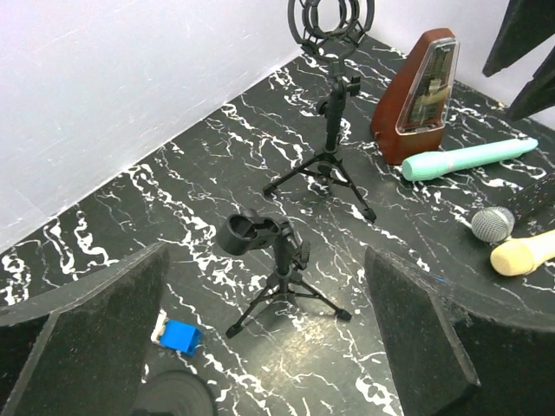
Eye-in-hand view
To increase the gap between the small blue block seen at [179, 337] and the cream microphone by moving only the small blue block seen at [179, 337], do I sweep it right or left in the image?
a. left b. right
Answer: a
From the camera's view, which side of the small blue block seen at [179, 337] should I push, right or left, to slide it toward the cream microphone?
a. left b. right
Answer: a
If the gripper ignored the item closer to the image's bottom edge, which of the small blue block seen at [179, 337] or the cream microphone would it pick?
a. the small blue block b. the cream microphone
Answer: b
